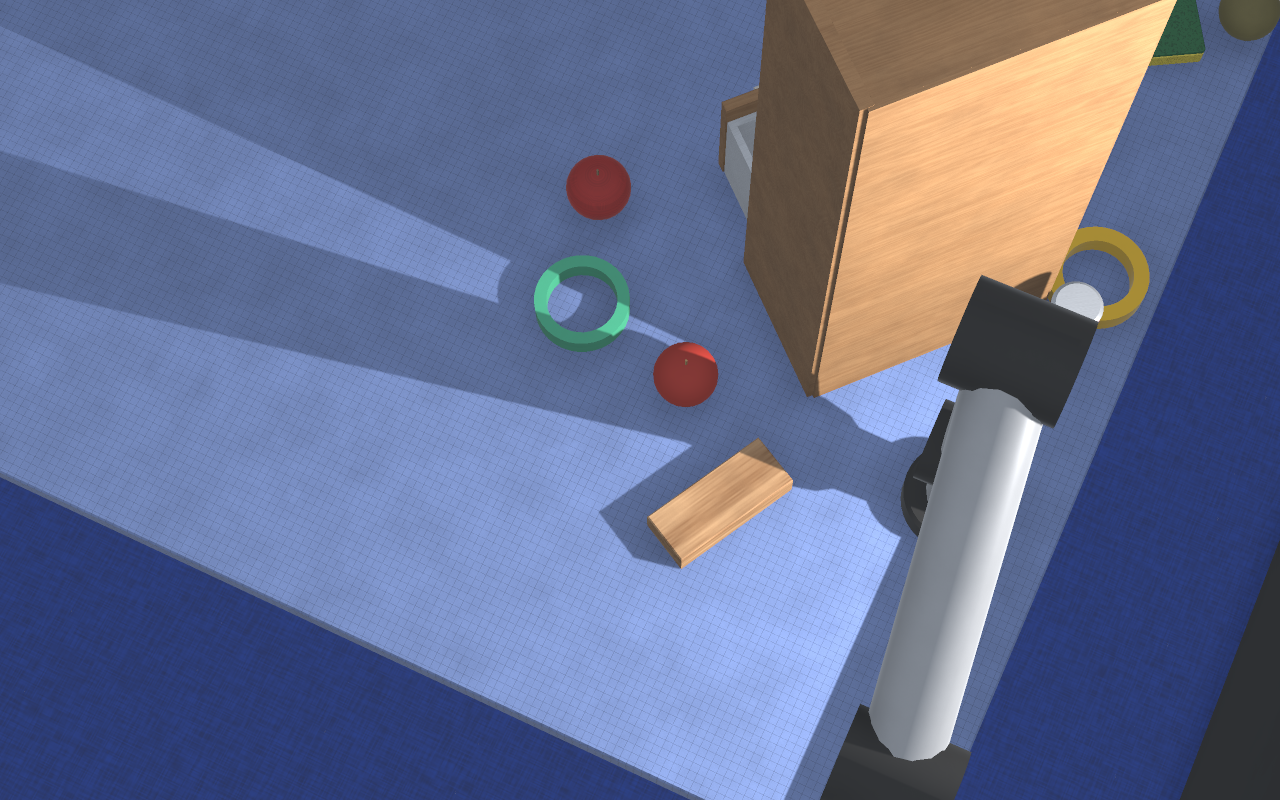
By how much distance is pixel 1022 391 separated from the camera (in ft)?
5.087

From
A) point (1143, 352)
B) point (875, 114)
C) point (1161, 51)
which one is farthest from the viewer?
point (1143, 352)

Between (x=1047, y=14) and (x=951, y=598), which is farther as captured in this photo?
(x=1047, y=14)

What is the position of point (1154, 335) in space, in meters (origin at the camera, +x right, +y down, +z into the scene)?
(0.769, -0.096, 3.265)

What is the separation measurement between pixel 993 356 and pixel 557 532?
80.7 centimetres

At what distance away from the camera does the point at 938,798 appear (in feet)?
5.264

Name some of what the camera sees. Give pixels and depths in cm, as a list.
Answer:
- block [719,503]: 223.4 cm

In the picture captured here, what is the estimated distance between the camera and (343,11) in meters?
2.471

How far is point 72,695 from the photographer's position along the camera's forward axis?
3.094m

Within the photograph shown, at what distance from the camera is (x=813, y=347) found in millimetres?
2184

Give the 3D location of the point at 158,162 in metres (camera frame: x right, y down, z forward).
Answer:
(-0.531, -0.262, 2.409)

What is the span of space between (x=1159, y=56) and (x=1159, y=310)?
919mm

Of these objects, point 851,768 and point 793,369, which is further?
point 793,369

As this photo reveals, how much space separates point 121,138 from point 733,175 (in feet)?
2.233

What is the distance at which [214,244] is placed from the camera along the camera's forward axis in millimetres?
2374

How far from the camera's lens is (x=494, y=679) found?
2208 mm

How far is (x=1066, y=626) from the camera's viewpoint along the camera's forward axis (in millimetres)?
3115

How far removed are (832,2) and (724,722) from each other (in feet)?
2.596
